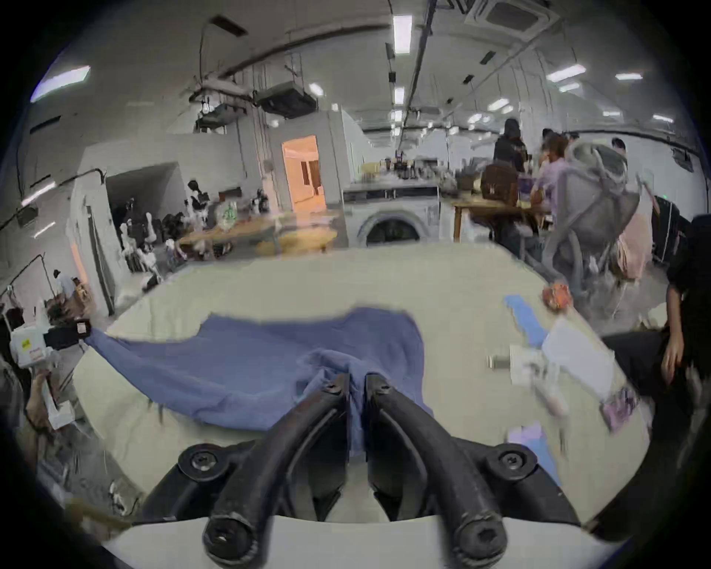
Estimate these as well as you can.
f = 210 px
Is the camera closer to the surface at [429, 342] than to the surface at [209, 312]?
yep
Tell me the distance from the viewpoint to the surface at [360, 346]. Reply in plain English.
I'd estimate 424 mm.
Tell me how far into the scene the surface at [334, 348] sits, measured from the camera. Reply in plain English.
430 mm.
I need to know which of the surface at [505, 340] and the surface at [176, 295] is farther from the camera. Reply in plain English.
The surface at [176, 295] is more distant.
Next, the distance between the surface at [505, 340] and the surface at [471, 418]. Reply in plain English.
About 215 mm apart.
Estimate the distance from the camera to the surface at [471, 418]. Reply in plain English.
257 mm, roughly.
